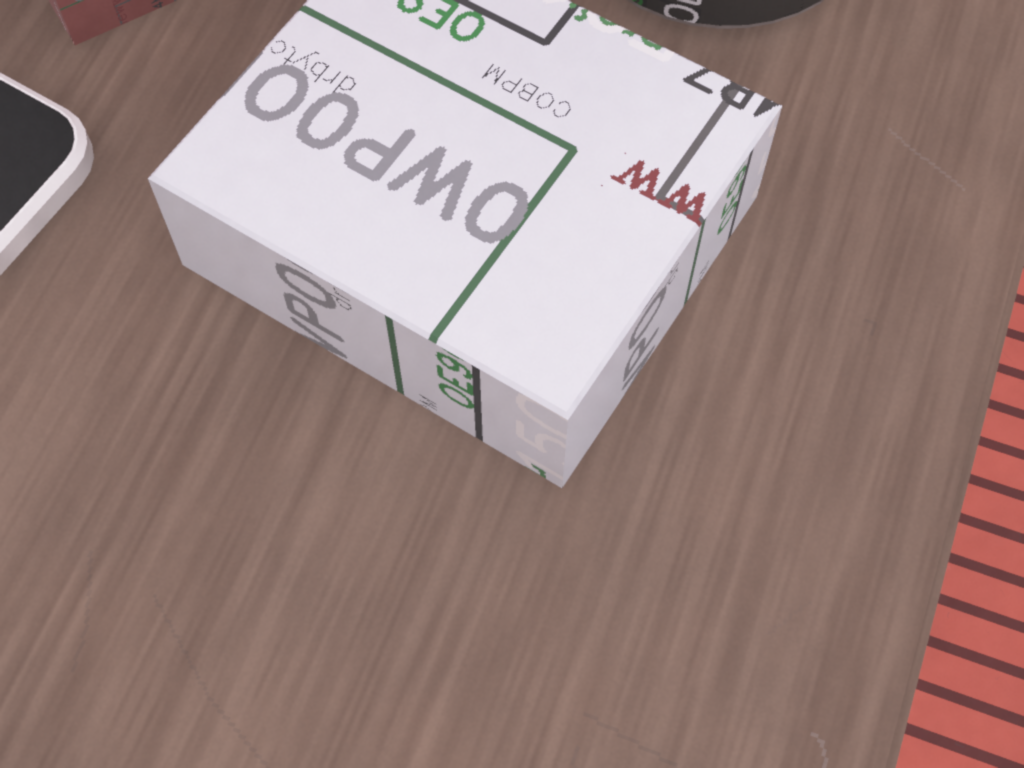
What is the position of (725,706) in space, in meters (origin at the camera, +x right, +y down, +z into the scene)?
(0.036, 0.054, 0.240)

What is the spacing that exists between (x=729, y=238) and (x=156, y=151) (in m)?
0.117

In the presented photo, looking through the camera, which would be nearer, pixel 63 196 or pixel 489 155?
pixel 489 155

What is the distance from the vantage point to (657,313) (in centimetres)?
25.2

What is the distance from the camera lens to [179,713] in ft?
0.786

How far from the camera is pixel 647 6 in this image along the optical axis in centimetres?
29.9

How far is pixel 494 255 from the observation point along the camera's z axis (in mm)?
242

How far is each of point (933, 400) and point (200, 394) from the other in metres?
0.137

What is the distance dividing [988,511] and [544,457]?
2.709 ft

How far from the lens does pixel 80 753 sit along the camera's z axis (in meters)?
0.237

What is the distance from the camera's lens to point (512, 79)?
259 mm

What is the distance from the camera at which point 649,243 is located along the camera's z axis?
0.799 ft

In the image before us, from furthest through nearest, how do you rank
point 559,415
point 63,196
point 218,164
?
point 63,196, point 218,164, point 559,415

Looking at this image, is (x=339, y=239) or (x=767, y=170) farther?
(x=767, y=170)

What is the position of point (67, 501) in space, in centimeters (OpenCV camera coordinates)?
(-8.0, 2.1, 25.6)

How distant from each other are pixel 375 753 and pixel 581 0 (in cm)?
16.5

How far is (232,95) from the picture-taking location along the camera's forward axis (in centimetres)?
25.7
